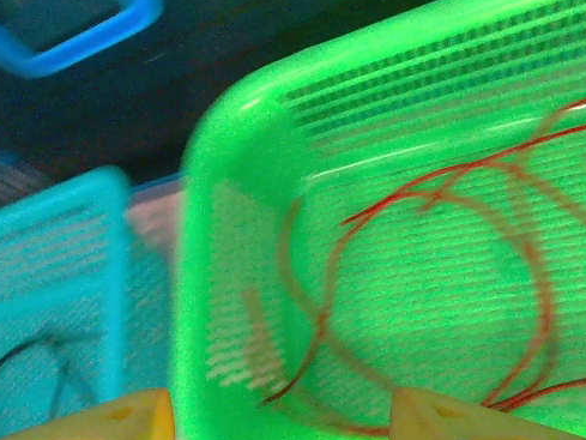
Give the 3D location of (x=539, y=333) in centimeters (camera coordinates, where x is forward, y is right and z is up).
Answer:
(27.3, 14.2, -6.6)

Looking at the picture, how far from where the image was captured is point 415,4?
0.32 m

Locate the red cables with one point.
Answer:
(544,294)

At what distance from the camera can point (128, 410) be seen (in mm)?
78

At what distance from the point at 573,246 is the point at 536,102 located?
0.10m

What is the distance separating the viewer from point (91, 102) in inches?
15.01

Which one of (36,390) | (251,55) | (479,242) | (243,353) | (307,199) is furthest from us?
(36,390)

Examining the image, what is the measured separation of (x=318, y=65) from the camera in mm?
302

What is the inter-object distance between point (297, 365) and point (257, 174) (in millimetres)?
137

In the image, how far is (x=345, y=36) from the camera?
29.6 cm

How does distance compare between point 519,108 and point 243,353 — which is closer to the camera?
point 243,353

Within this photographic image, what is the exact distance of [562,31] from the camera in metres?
0.28

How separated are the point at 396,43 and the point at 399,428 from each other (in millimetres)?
251

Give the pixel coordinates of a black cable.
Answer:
(1, 366)

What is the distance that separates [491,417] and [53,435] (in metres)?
0.07

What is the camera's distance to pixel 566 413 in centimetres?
25.2

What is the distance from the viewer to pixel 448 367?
28.6 cm

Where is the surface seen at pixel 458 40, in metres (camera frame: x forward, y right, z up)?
(0.284, 0.097, 0.106)

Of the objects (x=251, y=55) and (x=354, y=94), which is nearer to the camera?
(x=354, y=94)
